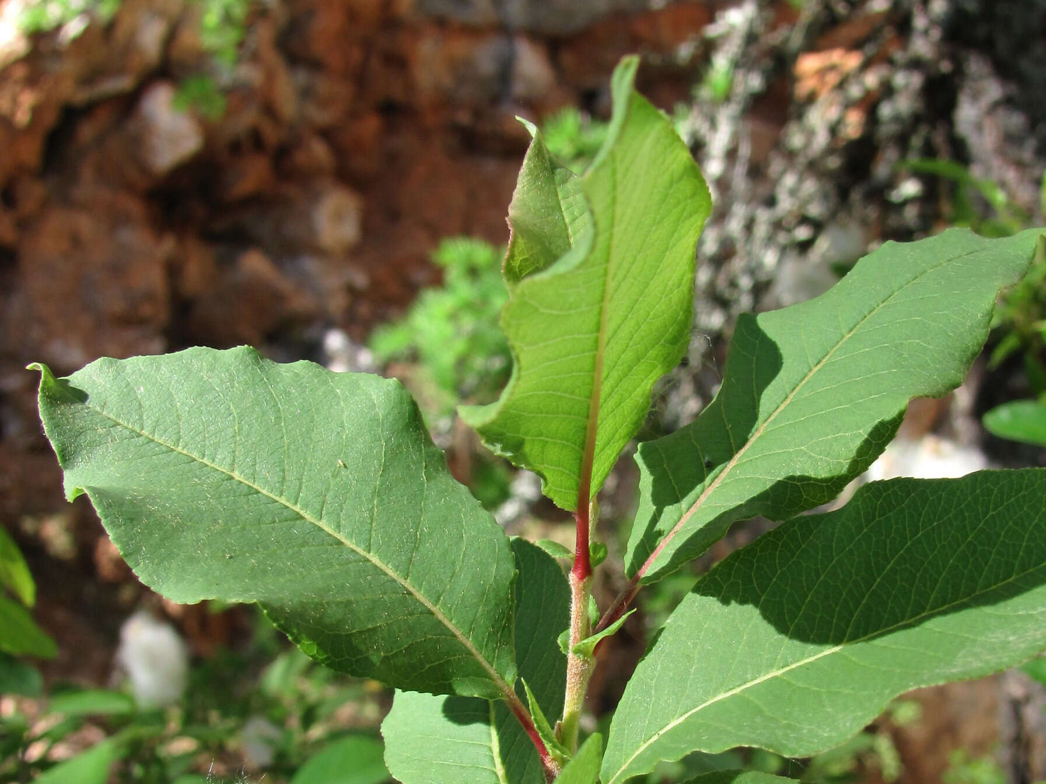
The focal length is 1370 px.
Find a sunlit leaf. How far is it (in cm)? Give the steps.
Location: (295, 509)
Endpoints: (44, 373), (510, 630)
Size in pixels = sqrt((510 - 44)^2 + (630 - 373)^2) = 532 px
Actual size ≈ 5.6 cm
Distance = focal length * actual size / size in pixels = 1370 * 5.6 / 532 = 14.4 cm
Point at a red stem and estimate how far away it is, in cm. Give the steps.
Location: (534, 737)
Endpoints: (511, 693), (555, 777)
Size in pixels = sqrt((555 - 511)^2 + (777 - 693)^2) = 95 px
Actual size ≈ 1.1 cm
Distance = focal length * actual size / size in pixels = 1370 * 1.1 / 95 = 15.9 cm
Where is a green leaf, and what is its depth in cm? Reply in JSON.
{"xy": [872, 612], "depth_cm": 13.8}
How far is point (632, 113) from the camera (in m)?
0.113
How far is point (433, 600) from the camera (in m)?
0.145
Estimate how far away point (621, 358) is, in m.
0.131
